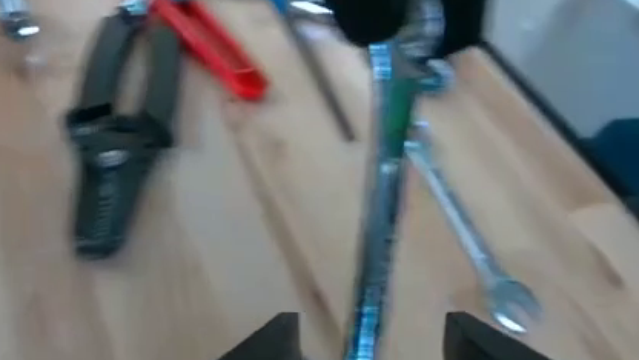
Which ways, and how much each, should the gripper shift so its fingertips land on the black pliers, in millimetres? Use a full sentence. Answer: In the tool frame, the black pliers are offset from the fingertips by 110 millimeters to the left, 23 millimeters up and 136 millimeters forward.
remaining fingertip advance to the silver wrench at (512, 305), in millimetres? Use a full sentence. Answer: The forward offset of the silver wrench at (512, 305) from the gripper's fingertips along the gripper's pointing direction is 127 millimeters.
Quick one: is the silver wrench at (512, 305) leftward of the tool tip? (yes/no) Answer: no
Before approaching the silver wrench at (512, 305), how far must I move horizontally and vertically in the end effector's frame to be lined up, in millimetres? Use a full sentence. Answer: To center the silver wrench at (512, 305) on the tool axis, the gripper moves 79 millimeters to the right and 56 millimeters down.
